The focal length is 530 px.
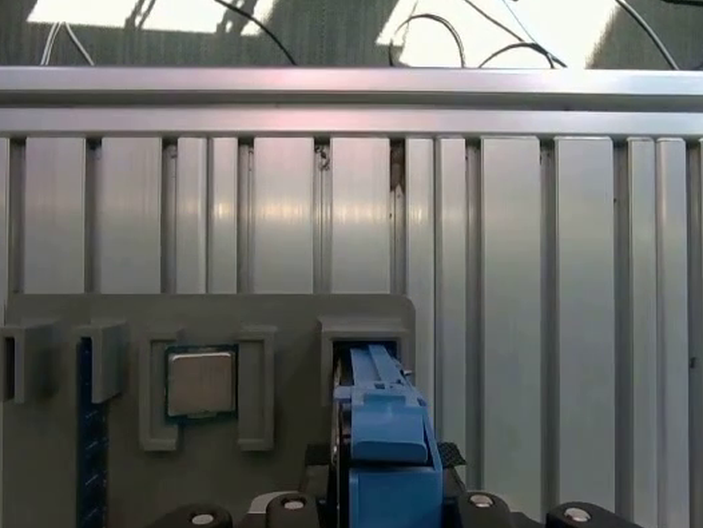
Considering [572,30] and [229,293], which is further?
[572,30]

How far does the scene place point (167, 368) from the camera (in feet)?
0.834

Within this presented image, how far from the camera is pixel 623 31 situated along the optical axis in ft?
3.792

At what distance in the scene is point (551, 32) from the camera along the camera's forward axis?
1.147 metres

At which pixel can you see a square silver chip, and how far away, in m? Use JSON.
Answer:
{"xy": [201, 382], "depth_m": 0.256}

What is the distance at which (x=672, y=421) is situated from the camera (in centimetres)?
28.3

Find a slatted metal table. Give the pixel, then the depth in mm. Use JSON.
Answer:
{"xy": [588, 338], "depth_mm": 282}

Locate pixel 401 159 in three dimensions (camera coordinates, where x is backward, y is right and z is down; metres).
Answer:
(-0.284, 0.027, -0.056)

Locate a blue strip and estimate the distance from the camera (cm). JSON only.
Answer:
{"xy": [87, 443], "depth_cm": 24.1}

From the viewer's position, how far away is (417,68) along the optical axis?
28.1 centimetres

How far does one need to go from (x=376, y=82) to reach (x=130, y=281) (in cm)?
16.6

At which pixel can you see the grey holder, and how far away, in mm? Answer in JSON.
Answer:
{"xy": [281, 324], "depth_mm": 266}

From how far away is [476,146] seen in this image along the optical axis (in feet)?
0.934

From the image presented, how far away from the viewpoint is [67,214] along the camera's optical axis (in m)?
0.275

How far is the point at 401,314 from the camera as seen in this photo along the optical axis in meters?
0.269

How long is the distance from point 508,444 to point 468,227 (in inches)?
4.57

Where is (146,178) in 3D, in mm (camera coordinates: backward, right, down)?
(-276, -108, -45)

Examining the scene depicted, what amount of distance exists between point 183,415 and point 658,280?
25.8 cm

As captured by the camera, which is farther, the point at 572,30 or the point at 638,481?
the point at 572,30

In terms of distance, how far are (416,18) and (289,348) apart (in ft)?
3.454
